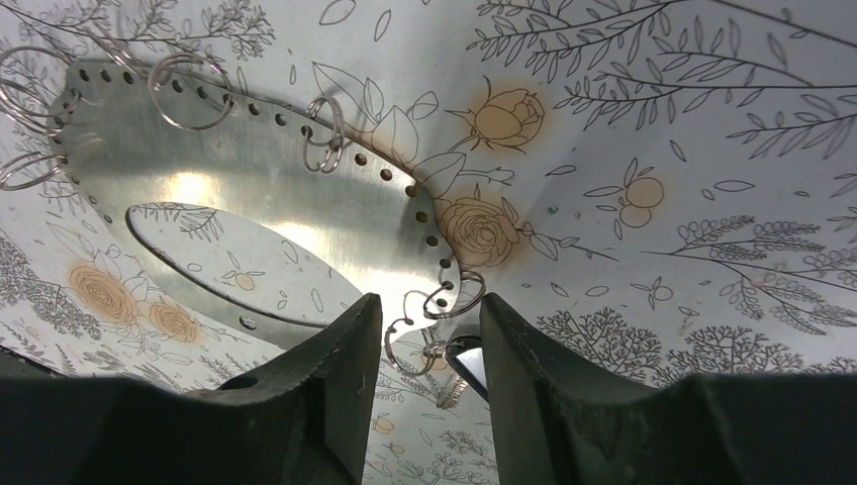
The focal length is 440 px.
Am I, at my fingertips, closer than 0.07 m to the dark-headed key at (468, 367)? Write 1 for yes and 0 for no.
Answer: 1
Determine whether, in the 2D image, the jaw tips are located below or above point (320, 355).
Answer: above
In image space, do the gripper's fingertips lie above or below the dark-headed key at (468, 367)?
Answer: above
